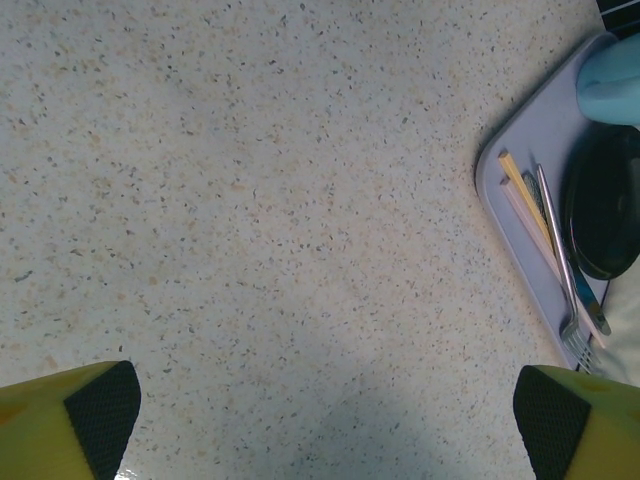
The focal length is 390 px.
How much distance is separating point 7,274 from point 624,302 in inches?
20.81

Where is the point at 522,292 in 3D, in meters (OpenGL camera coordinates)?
(0.188, -0.049, -0.358)

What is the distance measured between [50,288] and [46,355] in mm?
34

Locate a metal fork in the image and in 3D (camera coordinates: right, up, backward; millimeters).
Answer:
[560, 265], at (221, -24, -355)

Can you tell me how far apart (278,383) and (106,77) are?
0.201m

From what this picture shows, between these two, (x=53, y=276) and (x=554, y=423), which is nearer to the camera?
(x=554, y=423)

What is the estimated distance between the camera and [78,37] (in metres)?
0.182

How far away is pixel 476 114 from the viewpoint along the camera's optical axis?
30.4 centimetres

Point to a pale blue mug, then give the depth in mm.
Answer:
[612,80], 318 mm

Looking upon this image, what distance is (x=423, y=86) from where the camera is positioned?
0.277 metres

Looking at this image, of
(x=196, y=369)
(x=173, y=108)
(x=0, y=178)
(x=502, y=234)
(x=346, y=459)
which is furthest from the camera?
(x=502, y=234)

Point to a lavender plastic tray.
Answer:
(540, 130)

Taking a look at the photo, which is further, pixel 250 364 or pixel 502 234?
pixel 502 234

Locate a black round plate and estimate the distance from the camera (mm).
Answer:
(605, 210), 381 mm

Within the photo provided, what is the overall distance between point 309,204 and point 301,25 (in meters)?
0.107

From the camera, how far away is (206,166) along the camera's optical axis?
0.708 feet

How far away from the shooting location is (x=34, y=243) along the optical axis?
0.184 m

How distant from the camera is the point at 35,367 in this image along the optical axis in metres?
0.190

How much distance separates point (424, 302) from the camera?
30.3cm

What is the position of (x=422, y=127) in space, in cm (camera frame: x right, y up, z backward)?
(7.4, 8.1, -28.1)

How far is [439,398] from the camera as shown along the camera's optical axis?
32.5 cm
